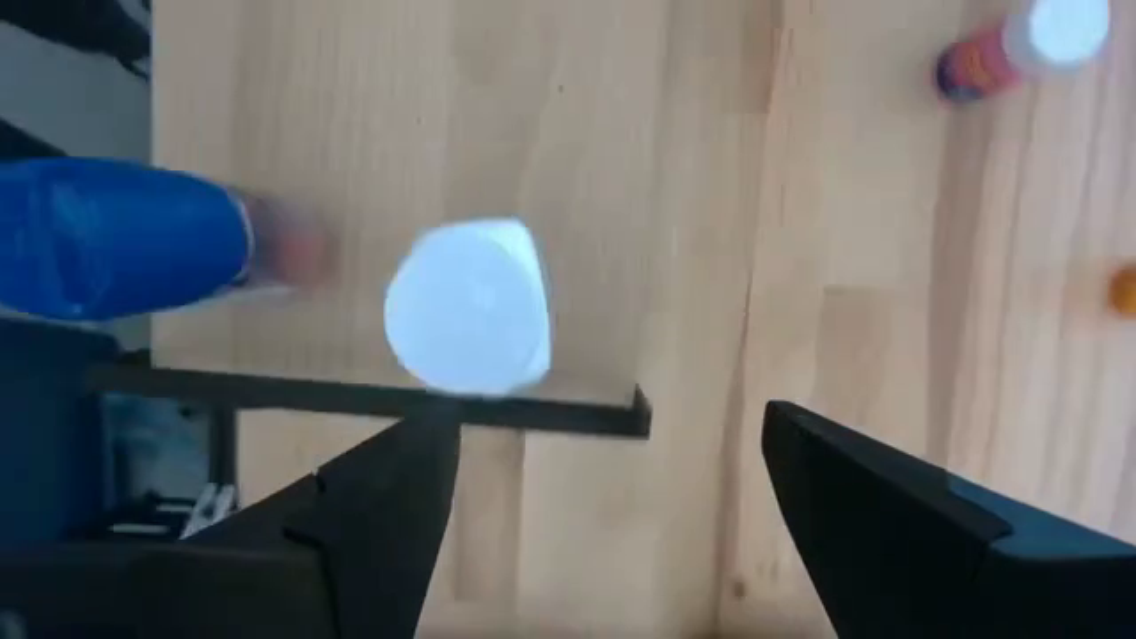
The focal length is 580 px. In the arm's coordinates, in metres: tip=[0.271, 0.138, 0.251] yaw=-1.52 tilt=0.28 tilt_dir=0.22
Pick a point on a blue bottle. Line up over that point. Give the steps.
Blue bottle: pixel (116, 240)
Going straight down, the gripper lands at: (607, 349)
Offset right in the image ~ -0.117 m
Offset up in the image ~ 0.036 m
Image right, in the arm's axes = (cos(yaw), sin(yaw)) = (cos(-1.52), sin(-1.52)) = (0.051, -0.999)
Image up, in the arm's axes = (-sin(yaw), cos(yaw)) = (0.999, 0.051)
Move = offset right * image right + offset up * image up = -0.117 * (0.051, -0.999) + 0.036 * (0.999, 0.051) = (0.030, 0.119) m
Target = tip + move = (0.271, 0.138) + (0.030, 0.119) = (0.301, 0.257) m
Length of the move = sqrt(0.030**2 + 0.119**2) = 0.123 m
Already lined up (within 0.02 m)? 0.123 >= 0.02, so no
